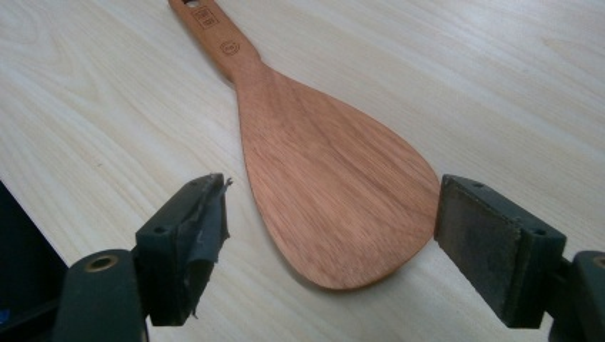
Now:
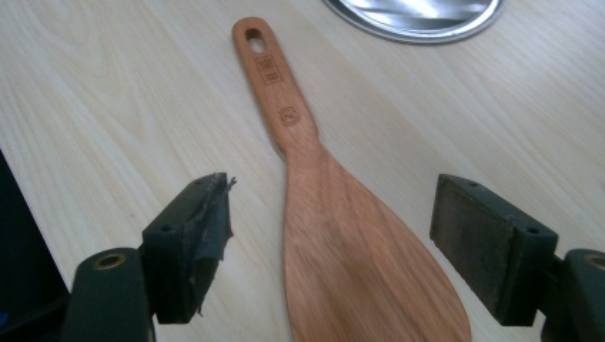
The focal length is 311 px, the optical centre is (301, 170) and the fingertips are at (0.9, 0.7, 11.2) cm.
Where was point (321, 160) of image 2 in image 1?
[266, 75]
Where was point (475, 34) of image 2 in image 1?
out of view
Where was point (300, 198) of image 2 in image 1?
[252, 110]
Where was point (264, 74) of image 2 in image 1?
[202, 22]
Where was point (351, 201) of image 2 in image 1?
[301, 102]
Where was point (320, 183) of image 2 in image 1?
[268, 93]
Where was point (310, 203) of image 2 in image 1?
[262, 112]
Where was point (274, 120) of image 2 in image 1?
[216, 54]
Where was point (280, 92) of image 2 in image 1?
[218, 31]
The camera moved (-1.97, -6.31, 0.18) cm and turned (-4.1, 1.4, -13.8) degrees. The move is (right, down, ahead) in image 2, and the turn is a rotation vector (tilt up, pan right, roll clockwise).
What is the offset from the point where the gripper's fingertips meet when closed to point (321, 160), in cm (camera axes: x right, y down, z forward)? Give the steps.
Match in image 1: (266, 75)
Lens distortion: small
With the camera's turn undone = (266, 75) rotated by (4.1, -1.4, 13.8) degrees = (284, 43)
Parallax in y = 43 - 160 = -117 px
Pixels from centre = 43 - 170 = -127 px
Depth = (focal length * move down - pixels from centre * move ahead) / parallax = (311 * (-6.31) - (-127) * 0.18) / (-117) = (-1962.41 - (-22.86)) / (-117) = -1939.55 / (-117) = 16.6 cm
Right of the camera = (x - centre x) * depth / focal length = (321 - 301) * 16.6 / 311 = 1.1 cm
Down from the camera = (y - centre y) * depth / focal length = (160 - 170) * 16.6 / 311 = -0.5 cm
Offset = (right, down, depth) - fingertips = (1.1, -0.5, 16.6) - (0.9, 0.7, 11.2) = (0.2, -1.2, 5.4) cm
Between the fingers? no
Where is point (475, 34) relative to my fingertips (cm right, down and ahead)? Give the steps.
Match in image 1: out of view, so can't triangulate
Estimated depth: about 21.4 cm
Right of the camera: about 12.1 cm
Down from the camera: about -9.5 cm
Offset = (right, down, depth) - fingertips = (12.1, -9.5, 21.4) - (0.9, 0.7, 11.2) = (11.2, -10.2, 10.2) cm
Between the fingers? no
